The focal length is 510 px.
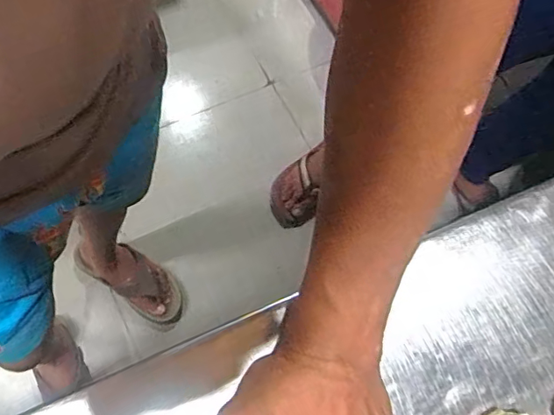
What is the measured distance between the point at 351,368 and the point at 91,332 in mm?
917

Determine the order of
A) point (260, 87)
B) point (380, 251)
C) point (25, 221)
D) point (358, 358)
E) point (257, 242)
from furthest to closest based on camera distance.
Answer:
point (260, 87)
point (257, 242)
point (25, 221)
point (358, 358)
point (380, 251)

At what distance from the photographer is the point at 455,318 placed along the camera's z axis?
1.209 feet

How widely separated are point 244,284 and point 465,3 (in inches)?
40.12

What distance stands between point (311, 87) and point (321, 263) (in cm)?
115.3

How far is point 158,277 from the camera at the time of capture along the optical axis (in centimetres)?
110.9

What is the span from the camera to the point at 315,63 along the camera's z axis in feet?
4.604

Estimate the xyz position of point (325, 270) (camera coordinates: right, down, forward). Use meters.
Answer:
(0.025, 0.034, 0.277)

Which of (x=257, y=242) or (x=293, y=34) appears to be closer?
(x=257, y=242)

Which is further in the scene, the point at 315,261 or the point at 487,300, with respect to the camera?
the point at 487,300

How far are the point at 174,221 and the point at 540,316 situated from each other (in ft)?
3.121

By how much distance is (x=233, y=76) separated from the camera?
4.566 ft

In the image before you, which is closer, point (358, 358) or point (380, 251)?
point (380, 251)

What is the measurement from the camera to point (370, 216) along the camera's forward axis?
0.259 m

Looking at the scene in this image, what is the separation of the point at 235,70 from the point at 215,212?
1.357ft

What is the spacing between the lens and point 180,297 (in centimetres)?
113.7

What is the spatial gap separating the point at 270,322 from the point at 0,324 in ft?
1.152

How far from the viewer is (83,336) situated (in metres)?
1.066

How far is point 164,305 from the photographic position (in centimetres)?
108.8

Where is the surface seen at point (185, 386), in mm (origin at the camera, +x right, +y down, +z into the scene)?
(-59, 116, 323)

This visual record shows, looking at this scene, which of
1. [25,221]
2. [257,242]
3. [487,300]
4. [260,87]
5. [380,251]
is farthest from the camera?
[260,87]

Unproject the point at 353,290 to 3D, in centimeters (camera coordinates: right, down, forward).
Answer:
(4.0, 4.4, 27.7)

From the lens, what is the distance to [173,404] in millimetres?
315
